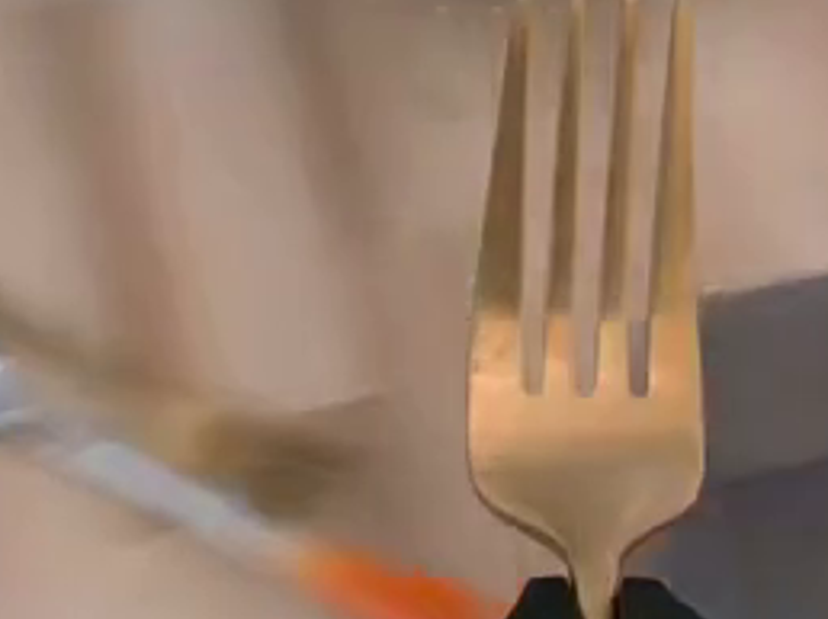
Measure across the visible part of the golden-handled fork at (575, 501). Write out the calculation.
Actual span ≈ 2.2 cm
Endpoints: (486, 501), (691, 501)
Span in pixels = 691 - 486 = 205 px
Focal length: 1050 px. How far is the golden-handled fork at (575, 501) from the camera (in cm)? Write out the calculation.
Distance from the camera = focal length × actual span / span in pixels = 1050 × 2.2 / 205 = 11.3 cm
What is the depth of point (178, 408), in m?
0.279
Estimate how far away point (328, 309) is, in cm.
29.8
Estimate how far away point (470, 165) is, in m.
0.327
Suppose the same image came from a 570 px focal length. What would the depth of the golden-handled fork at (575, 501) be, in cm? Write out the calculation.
Distance from the camera = focal length × actual span / span in pixels = 570 × 2.2 / 205 = 6.1 cm
